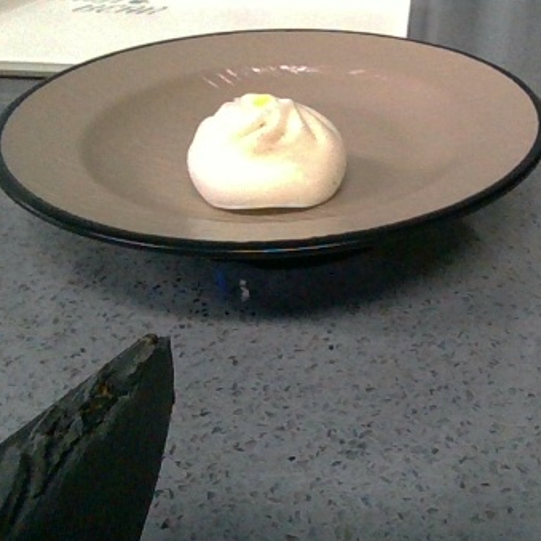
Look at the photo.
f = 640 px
1. depth check: the single bun vs the black-rimmed plate, which is farther
The black-rimmed plate, I'd say.
2. how wide the single bun is?
My estimate is 2.3 inches.
3. For the log: distance between the single bun at pixel (265, 152) and the black-rimmed plate at pixel (414, 109)?
About 4.5 inches.
